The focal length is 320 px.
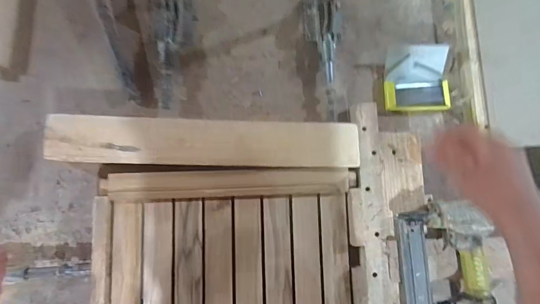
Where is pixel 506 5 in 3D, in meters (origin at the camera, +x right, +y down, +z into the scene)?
(0.503, -0.311, 0.673)

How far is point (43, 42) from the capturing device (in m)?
0.590

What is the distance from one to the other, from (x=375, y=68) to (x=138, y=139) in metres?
0.466

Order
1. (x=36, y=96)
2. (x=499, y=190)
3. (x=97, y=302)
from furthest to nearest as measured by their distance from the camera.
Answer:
(x=36, y=96), (x=97, y=302), (x=499, y=190)

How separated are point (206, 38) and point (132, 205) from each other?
1.111 ft

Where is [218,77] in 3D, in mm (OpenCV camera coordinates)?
(-99, -144, 608)

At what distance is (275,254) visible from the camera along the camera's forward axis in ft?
1.830

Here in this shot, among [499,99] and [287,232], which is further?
[499,99]

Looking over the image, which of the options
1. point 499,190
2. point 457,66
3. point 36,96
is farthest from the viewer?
point 457,66

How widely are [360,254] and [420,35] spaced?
456 millimetres

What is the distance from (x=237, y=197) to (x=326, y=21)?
36.6 centimetres

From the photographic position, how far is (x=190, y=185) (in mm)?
548

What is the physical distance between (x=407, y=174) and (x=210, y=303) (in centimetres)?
41.7

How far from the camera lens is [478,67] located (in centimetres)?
61.2

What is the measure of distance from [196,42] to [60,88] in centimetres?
26.4

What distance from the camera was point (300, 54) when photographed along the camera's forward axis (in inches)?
24.68

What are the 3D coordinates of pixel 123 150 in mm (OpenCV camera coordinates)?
(-248, -2, 534)

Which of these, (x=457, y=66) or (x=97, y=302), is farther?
(x=457, y=66)

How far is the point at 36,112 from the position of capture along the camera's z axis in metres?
0.569

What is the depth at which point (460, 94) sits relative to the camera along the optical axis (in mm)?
632

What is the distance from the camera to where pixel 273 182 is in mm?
565

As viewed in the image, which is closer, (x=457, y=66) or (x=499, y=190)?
(x=499, y=190)

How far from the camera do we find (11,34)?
583 millimetres
